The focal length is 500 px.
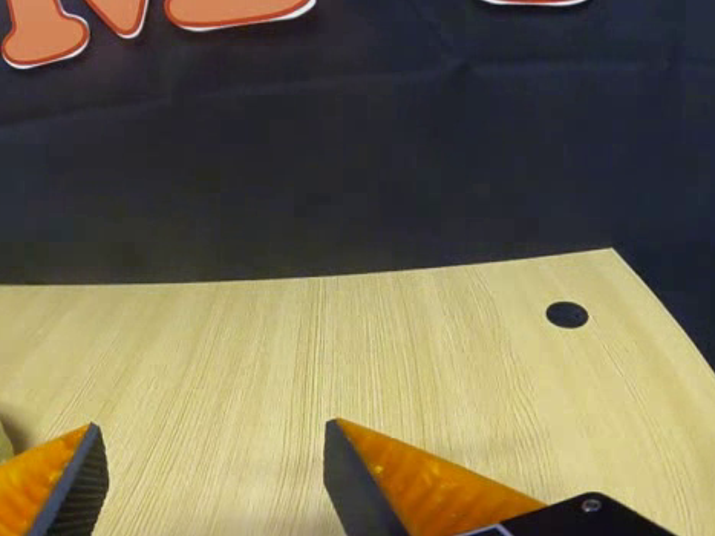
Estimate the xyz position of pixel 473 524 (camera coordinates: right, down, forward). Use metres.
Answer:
(0.032, 0.066, 0.098)

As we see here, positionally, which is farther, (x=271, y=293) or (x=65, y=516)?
(x=271, y=293)

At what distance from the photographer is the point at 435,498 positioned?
0.362ft

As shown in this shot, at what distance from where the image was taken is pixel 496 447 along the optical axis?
0.417 meters

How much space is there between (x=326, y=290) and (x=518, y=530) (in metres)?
0.567

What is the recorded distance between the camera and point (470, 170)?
1.820 ft

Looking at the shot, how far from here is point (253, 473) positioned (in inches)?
15.83

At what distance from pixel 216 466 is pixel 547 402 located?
1.064 feet

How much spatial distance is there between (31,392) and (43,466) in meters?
0.483

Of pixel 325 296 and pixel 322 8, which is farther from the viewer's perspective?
pixel 325 296

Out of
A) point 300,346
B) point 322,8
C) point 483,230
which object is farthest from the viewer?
point 483,230

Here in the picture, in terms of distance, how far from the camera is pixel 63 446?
11.9 cm

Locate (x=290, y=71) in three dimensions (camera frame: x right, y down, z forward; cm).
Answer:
(-5.9, -22.4, 45.9)

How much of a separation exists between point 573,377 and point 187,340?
44.8cm

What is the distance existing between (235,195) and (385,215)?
0.597 feet

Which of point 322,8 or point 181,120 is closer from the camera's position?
point 322,8

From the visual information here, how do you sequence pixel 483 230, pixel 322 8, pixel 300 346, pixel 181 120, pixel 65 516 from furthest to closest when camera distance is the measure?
1. pixel 483 230
2. pixel 300 346
3. pixel 181 120
4. pixel 322 8
5. pixel 65 516

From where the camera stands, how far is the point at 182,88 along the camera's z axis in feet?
1.508

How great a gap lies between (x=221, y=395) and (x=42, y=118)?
16.53 inches

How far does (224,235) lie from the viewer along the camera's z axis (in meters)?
0.602

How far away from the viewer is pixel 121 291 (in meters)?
0.658

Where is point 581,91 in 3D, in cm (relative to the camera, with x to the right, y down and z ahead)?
(27.0, -20.8, 48.7)

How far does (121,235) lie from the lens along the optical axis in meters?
0.592
